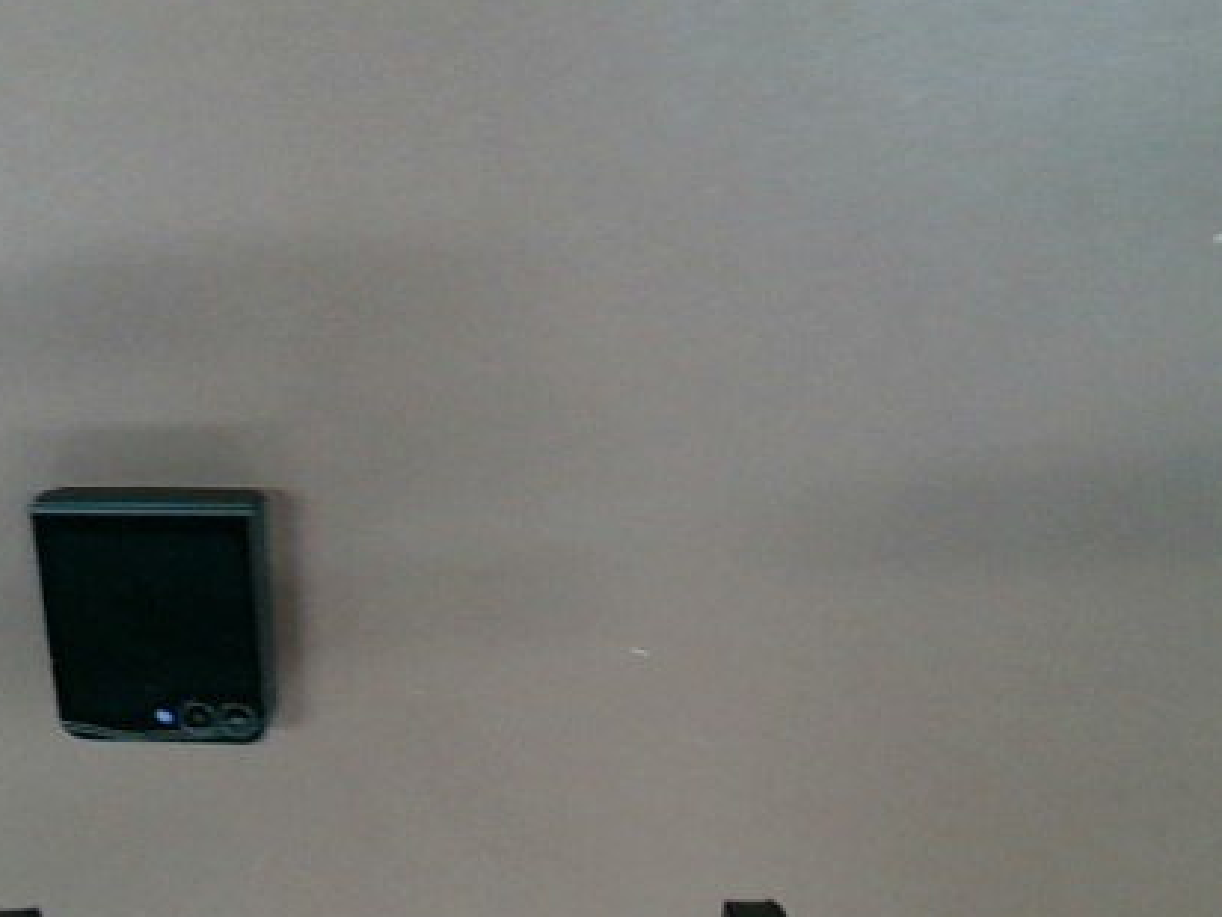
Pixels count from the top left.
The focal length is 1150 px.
What distance separates the phone from the camera? (Unit: meters) Digits only. Answer: 0.363
The phone: how wide? (Unit: meters) Digits only. Answer: 0.071
